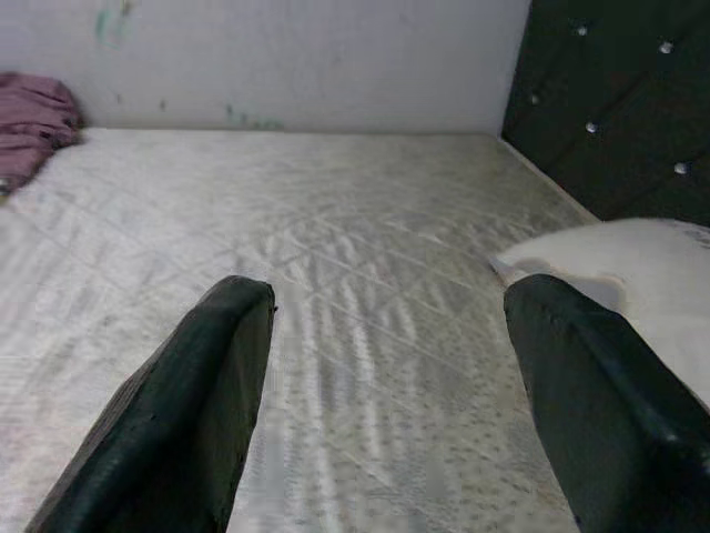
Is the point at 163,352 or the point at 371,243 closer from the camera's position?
the point at 163,352

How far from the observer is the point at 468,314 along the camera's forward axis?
704 millimetres

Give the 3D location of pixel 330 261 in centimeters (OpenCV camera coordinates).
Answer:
(-4.7, 0.0, 79.7)

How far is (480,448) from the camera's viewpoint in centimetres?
51.4

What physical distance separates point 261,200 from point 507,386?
2.046 feet

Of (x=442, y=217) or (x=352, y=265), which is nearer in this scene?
(x=352, y=265)

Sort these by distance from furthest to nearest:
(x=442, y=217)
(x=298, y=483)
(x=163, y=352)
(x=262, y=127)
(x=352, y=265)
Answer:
(x=262, y=127) > (x=442, y=217) > (x=352, y=265) > (x=298, y=483) > (x=163, y=352)

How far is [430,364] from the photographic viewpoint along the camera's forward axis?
612mm

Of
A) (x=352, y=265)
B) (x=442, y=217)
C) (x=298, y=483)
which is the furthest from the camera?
(x=442, y=217)

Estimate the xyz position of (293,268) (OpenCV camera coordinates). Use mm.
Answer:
(-108, 11, 770)

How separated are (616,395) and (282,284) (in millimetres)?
685

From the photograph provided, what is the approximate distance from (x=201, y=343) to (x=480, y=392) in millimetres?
563

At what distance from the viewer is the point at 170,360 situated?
6.8 cm

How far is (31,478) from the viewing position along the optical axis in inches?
17.63

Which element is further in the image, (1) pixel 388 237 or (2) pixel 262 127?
(2) pixel 262 127

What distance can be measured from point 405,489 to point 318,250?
453mm

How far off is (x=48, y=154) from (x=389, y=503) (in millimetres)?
1104

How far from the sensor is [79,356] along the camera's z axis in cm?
57.9

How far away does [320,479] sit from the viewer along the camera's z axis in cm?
46.6

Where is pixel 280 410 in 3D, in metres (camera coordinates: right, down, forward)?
(-0.090, 0.174, 0.533)

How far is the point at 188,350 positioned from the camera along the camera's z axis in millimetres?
70

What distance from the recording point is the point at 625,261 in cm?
59.3

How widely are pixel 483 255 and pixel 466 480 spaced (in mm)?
456
